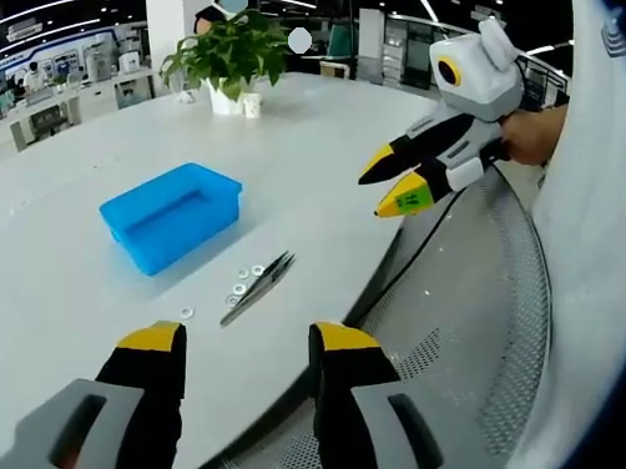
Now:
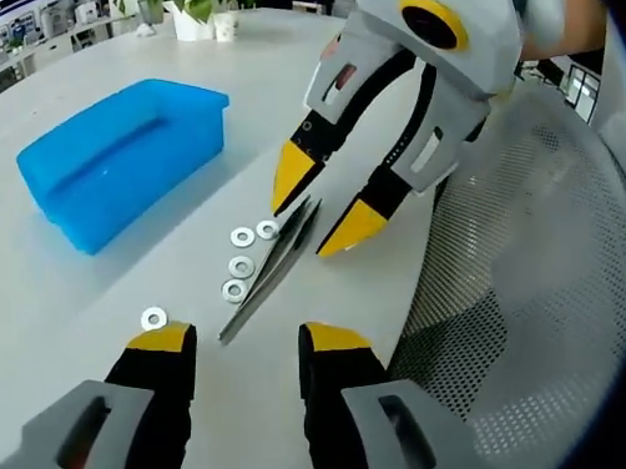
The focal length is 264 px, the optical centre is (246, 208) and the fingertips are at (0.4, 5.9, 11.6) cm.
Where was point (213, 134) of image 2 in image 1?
[231, 209]
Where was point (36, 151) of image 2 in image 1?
[115, 205]
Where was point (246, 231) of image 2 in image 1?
[244, 270]
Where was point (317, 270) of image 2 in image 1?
[285, 291]
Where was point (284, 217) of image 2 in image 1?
[270, 263]
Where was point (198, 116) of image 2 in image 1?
[222, 197]
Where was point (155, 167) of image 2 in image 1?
[194, 229]
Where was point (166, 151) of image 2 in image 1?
[201, 220]
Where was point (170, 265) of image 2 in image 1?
[198, 285]
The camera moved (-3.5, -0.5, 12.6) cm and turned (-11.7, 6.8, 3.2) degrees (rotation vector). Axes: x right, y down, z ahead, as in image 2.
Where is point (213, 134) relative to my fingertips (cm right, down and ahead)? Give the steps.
In image 1: (231, 209)
Lens distortion: too large to triangulate
Depth by eye ≈ 21.8 cm
Right of the camera ≈ -2.7 cm
Down from the camera ≈ -6.3 cm
From the fingertips = (right, down, depth) - fingertips = (-2.7, -6.3, 21.8) - (0.4, 5.9, 11.6) = (-3.1, -12.2, 10.2) cm
Between the fingers? no
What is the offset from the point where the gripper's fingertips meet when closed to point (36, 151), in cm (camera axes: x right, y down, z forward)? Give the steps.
In image 1: (115, 205)
Lens distortion: too large to triangulate
Depth by eye ≈ 18.0 cm
Right of the camera ≈ -19.0 cm
Down from the camera ≈ -5.1 cm
From the fingertips = (right, down, depth) - fingertips = (-19.0, -5.1, 18.0) - (0.4, 5.9, 11.6) = (-19.4, -11.0, 6.4) cm
Between the fingers? no
